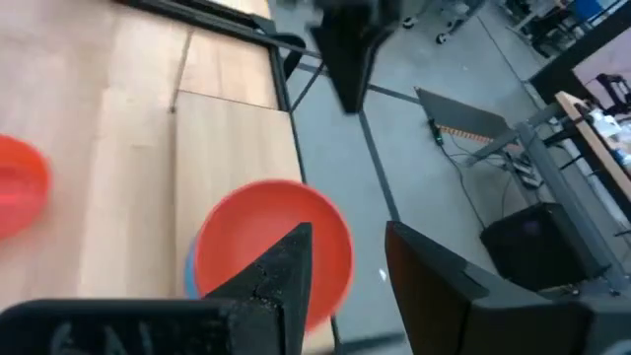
the orange bowl at pixel x=25, y=177 vs the red bowl at pixel x=261, y=211 gripper proximity ... the red bowl
